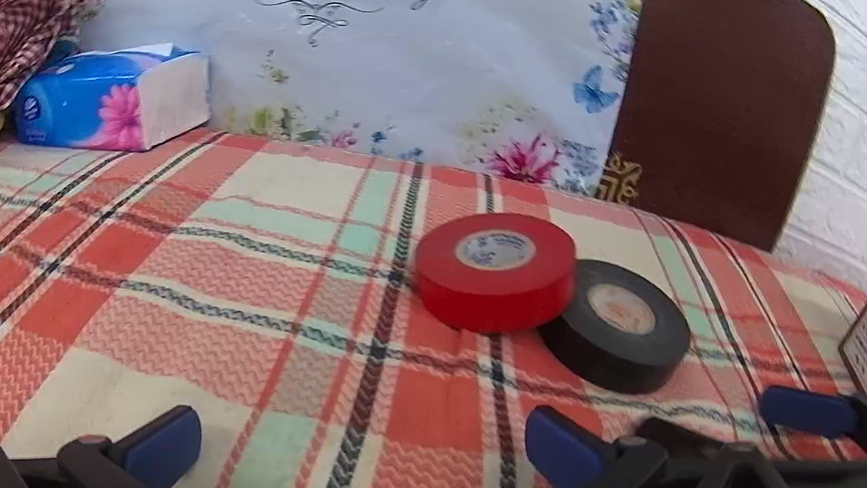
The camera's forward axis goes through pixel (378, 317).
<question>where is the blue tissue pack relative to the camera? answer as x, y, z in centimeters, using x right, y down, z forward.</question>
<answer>-15.1, -12.9, 29.1</answer>
